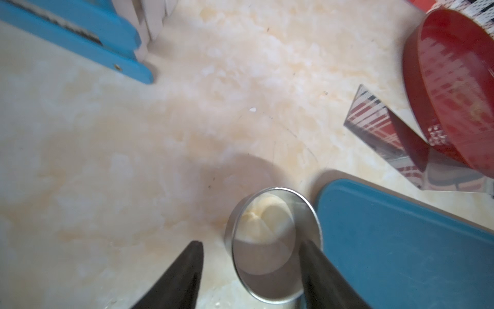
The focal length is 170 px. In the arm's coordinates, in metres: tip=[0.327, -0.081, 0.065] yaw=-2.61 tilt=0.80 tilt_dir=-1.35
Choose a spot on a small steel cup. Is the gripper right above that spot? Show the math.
Small steel cup: at (266, 264)
Going straight down, the gripper lands at: (231, 237)
Gap right in the image: about 0.031 m
Gap up in the image: about -0.022 m
Image right, in the arm's axes = (cos(yaw), sin(yaw)) = (cos(-2.61), sin(-2.61)) = (-0.862, -0.507)
Image up, in the arm's axes = (-sin(yaw), cos(yaw)) = (0.507, -0.862)
Move = gap right * image right + gap up * image up = 0.031 * (-0.862, -0.507) + (-0.022) * (0.507, -0.862) = (-0.038, 0.003) m
Goal = tip + move = (0.327, -0.081) + (-0.038, 0.003) = (0.289, -0.078) m
Distance to move = sqrt((-0.038)^2 + 0.003^2) = 0.038 m
Lined up (within 0.02 m)? 0.038 >= 0.02, so no
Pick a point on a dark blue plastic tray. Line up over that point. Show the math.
Dark blue plastic tray: at (414, 259)
Going straight down, the gripper lands at: (231, 237)
Gap right in the image: about 0.198 m
Gap up in the image: about -0.028 m
Image right, in the arm's axes = (cos(yaw), sin(yaw)) = (cos(-2.61), sin(-2.61)) = (-0.862, -0.507)
Image up, in the arm's axes = (-sin(yaw), cos(yaw)) = (0.507, -0.862)
Move = gap right * image right + gap up * image up = 0.198 * (-0.862, -0.507) + (-0.028) * (0.507, -0.862) = (-0.185, -0.076) m
Goal = tip + move = (0.327, -0.081) + (-0.185, -0.076) = (0.142, -0.157) m
Distance to move = sqrt((-0.185)^2 + (-0.076)^2) = 0.200 m
Lined up to begin with (within 0.02 m)? 0.200 >= 0.02, so no
